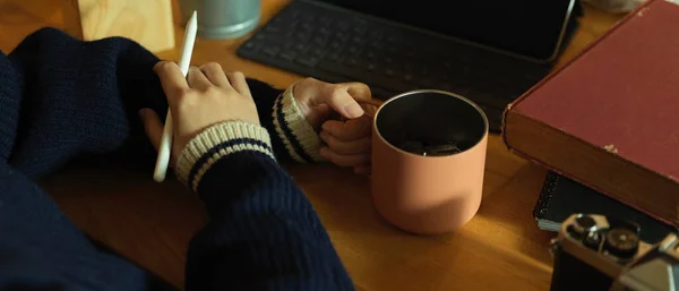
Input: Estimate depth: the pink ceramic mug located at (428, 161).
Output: 0.960 metres
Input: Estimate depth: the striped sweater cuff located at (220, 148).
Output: 1.007 metres
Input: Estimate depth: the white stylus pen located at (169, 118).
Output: 1.046 metres
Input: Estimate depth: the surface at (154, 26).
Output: 1.234 metres
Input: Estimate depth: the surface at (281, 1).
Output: 1.348 metres
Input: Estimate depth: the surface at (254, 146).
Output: 1.012 metres
